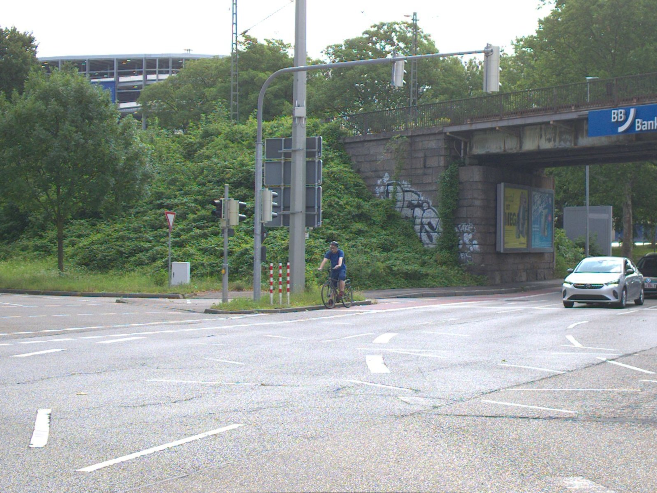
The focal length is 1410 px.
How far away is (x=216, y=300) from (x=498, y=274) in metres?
12.1

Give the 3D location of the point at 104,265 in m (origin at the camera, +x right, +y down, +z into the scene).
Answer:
(-10.09, 0.86, 63.55)

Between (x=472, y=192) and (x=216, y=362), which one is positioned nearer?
(x=216, y=362)

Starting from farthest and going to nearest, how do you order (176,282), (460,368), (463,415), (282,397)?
(176,282), (460,368), (282,397), (463,415)

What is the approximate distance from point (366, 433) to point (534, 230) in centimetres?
4790

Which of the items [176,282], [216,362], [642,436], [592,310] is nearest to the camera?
[642,436]

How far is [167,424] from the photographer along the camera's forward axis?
14954 mm

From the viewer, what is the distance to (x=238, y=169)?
66.1 meters

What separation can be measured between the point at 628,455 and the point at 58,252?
6275 centimetres

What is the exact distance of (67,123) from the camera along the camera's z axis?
186 ft

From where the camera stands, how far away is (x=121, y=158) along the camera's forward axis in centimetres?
5635

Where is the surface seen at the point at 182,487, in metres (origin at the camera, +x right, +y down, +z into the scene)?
(-1.06, 1.73, 10.22)

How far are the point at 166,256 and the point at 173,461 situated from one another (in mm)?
48605

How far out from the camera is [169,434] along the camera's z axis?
14.0 metres

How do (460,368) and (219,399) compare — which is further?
(460,368)

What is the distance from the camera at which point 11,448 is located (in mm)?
12987

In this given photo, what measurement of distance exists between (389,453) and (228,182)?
52.4 m

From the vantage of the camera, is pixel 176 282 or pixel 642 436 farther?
pixel 176 282

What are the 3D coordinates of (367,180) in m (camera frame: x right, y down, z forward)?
(1.77, -2.96, 63.28)

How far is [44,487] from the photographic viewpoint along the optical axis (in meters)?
10.4

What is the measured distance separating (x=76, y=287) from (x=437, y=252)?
49.6ft

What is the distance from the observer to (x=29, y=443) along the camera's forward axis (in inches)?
528

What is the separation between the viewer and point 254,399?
17.6m
